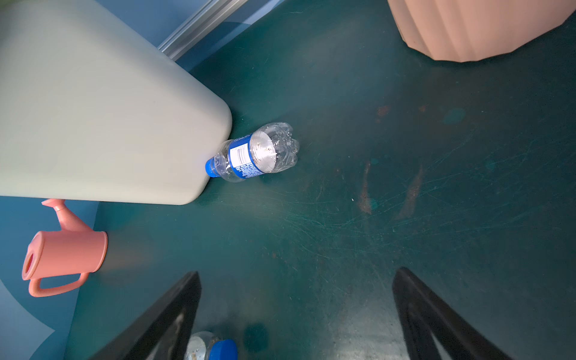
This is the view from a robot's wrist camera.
> How far are the gripper fingertips from the part-seen bottle at (223,349)?
a. 0.119m
b. 0.379m
c. 0.213m
d. 0.067m
c.
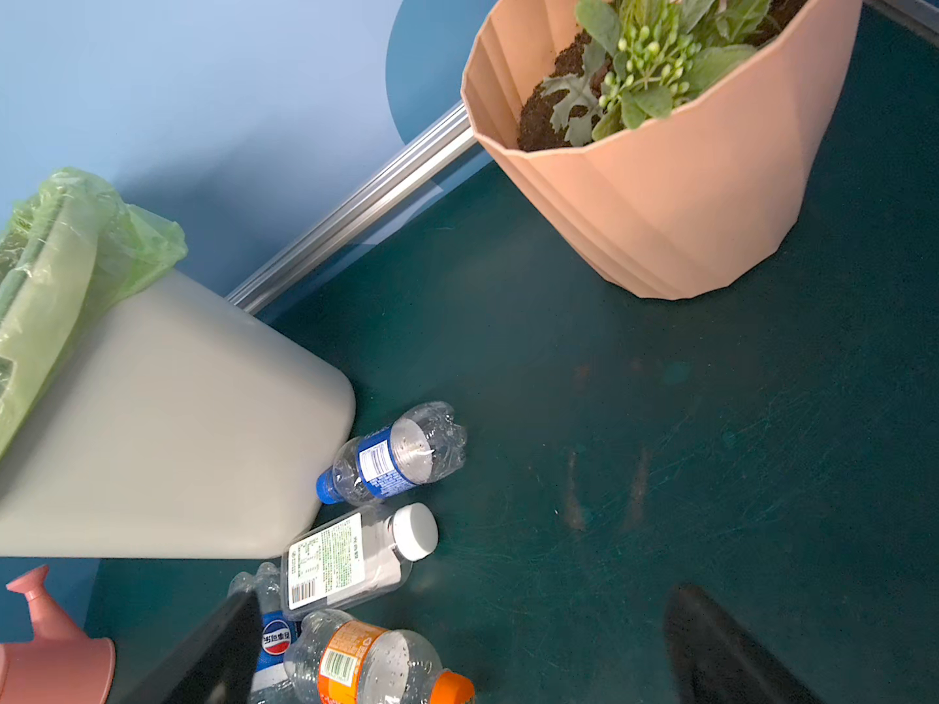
> How far are the gripper fingertips from the peach flowerpot at (665,190)?
a. 0.570m
b. 0.938m
c. 0.347m
d. 0.211m
d.
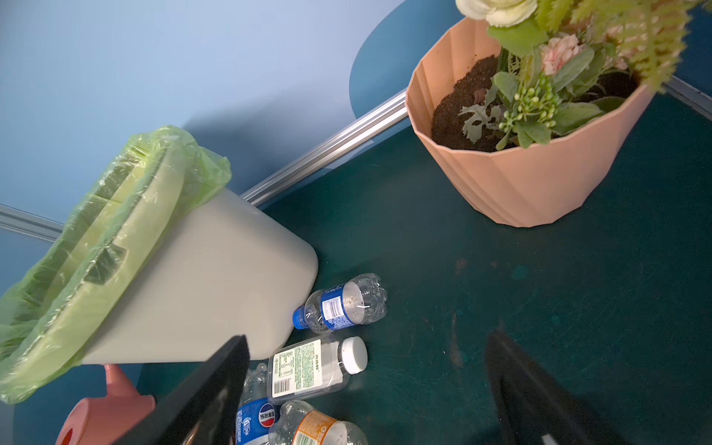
> How far are the gripper fingertips from the peach flowerpot at (520,181)?
a. 0.196m
b. 0.110m
a.
